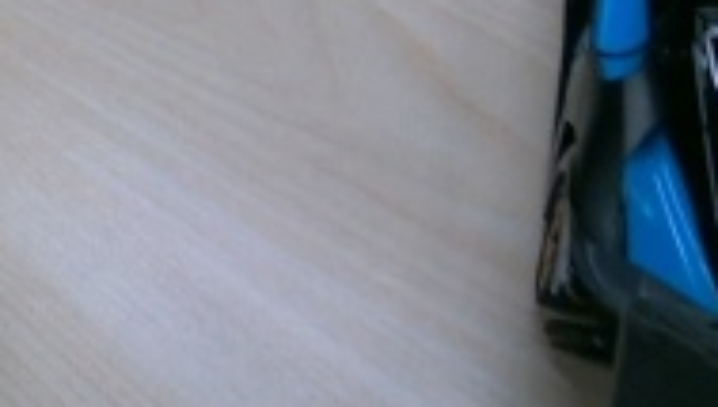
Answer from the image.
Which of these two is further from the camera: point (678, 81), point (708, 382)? point (678, 81)
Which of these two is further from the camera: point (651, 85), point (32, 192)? point (32, 192)
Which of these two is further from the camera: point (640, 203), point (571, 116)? point (571, 116)
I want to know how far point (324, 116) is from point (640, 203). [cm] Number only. 6.8
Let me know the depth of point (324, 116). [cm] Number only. 17.6
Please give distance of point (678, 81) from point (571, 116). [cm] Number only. 2.0
